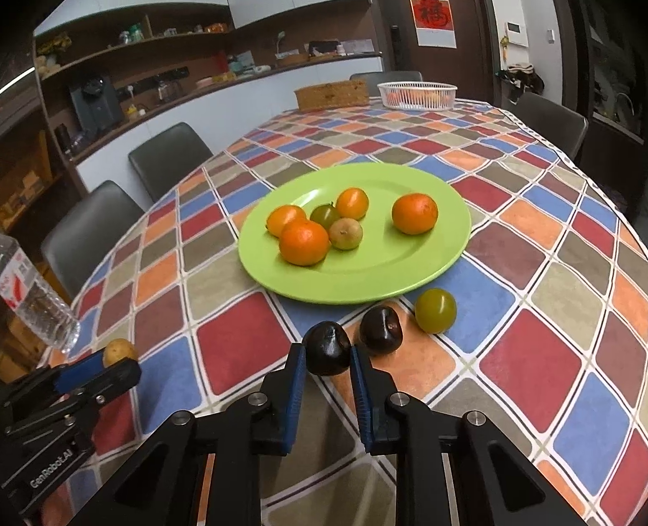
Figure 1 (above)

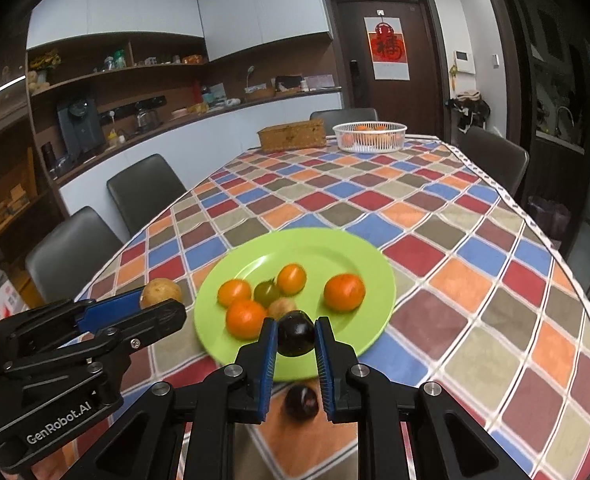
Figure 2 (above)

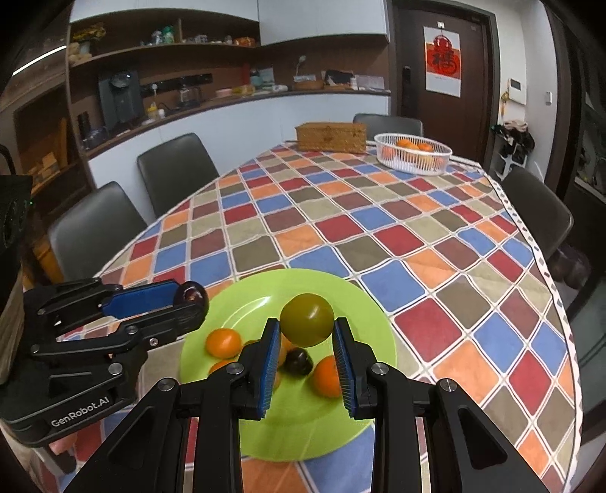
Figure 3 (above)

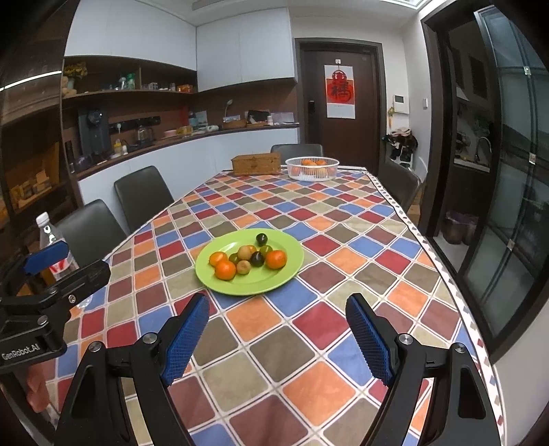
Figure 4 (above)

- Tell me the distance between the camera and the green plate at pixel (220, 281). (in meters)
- About 0.365 m.
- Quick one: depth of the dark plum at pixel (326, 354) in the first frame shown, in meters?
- The camera is 0.112 m from the dark plum at pixel (326, 354) in the first frame shown.
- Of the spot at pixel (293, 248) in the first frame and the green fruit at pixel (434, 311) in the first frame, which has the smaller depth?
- Closer: the green fruit at pixel (434, 311) in the first frame
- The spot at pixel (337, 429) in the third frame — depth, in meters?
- About 0.154 m.
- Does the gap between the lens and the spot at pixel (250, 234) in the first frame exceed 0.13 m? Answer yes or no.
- yes
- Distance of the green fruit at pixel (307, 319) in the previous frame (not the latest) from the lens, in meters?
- About 0.113 m.
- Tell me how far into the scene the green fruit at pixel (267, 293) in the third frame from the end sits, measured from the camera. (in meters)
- That's 0.242 m.
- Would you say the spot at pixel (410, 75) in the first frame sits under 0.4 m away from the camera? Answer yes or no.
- no
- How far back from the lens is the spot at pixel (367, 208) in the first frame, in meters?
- Roughly 0.243 m from the viewpoint.
